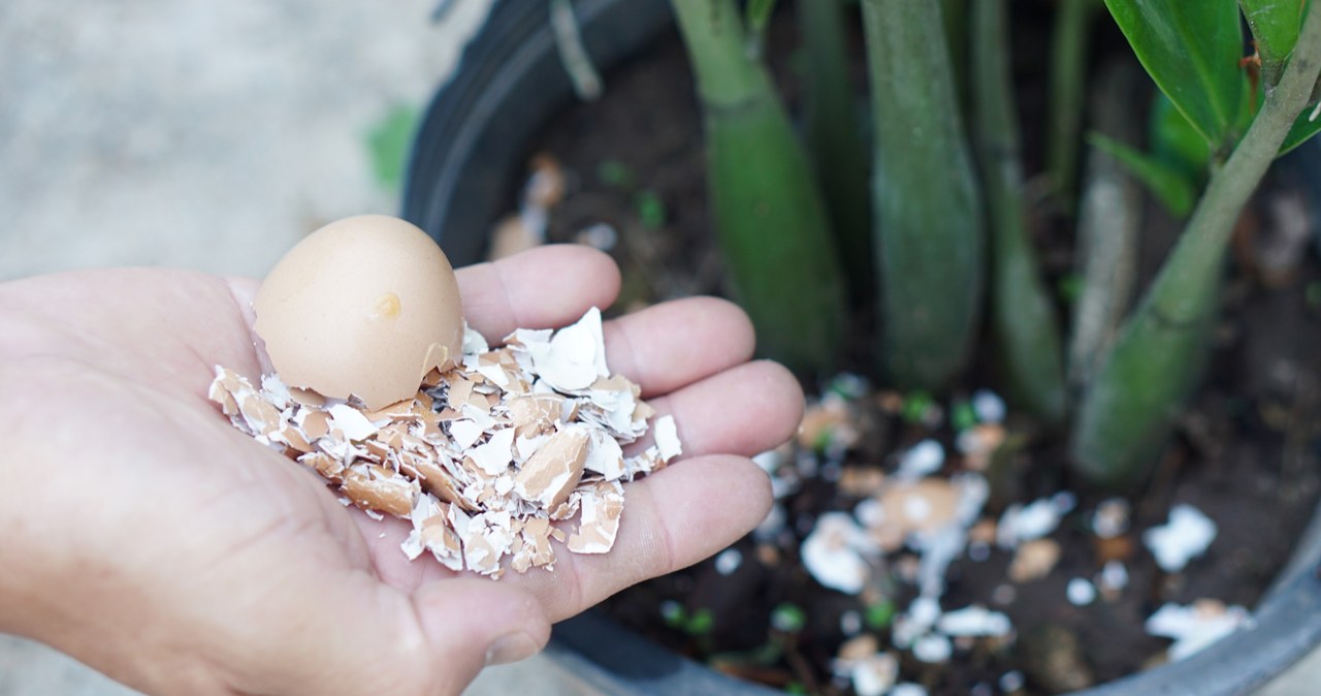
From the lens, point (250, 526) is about 0.357 metres away.
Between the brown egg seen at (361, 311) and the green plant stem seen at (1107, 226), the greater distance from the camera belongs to the green plant stem.
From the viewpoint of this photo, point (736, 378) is 0.442 metres away.
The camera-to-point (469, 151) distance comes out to 0.532 metres.
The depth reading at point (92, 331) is 0.401 metres.
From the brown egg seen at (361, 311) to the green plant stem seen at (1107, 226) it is 0.232 metres.
